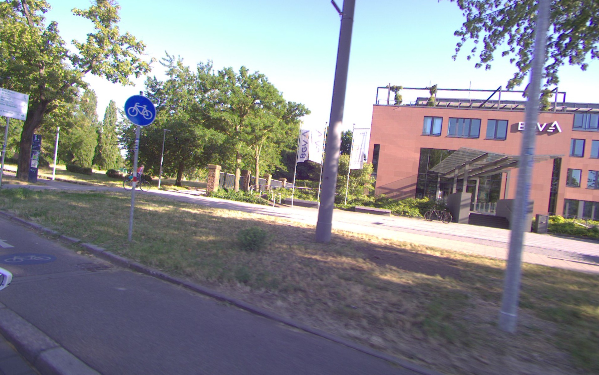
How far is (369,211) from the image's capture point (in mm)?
22319

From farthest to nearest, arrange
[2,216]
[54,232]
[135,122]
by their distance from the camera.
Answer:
1. [2,216]
2. [54,232]
3. [135,122]

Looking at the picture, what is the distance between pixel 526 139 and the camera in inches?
143

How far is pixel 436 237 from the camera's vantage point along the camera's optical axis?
12555 millimetres

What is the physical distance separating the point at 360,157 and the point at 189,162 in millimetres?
14785

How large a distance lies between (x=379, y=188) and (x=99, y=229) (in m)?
35.0

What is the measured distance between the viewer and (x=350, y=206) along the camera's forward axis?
76.2ft

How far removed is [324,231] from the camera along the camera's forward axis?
809 centimetres

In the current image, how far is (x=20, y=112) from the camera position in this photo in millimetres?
12259

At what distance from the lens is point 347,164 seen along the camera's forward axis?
25.8 metres

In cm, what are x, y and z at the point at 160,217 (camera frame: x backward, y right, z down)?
(-1000, -455, 68)

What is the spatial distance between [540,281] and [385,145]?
33806 mm

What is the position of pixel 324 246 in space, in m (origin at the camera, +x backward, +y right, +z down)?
(-7.84, 0.61, 1.24)

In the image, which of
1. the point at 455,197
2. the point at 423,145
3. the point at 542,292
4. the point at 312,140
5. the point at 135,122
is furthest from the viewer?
the point at 423,145

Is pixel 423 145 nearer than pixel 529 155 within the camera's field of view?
No

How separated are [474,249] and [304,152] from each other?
16521 millimetres

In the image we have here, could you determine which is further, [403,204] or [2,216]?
[403,204]

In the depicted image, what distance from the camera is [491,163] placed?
2437 centimetres

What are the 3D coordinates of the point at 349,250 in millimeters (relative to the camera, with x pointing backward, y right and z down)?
(-7622, 1209, 1290)

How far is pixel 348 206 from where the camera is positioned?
2307 cm

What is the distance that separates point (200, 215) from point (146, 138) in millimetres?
18940

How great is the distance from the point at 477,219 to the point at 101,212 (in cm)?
2605

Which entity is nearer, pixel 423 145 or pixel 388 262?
pixel 388 262
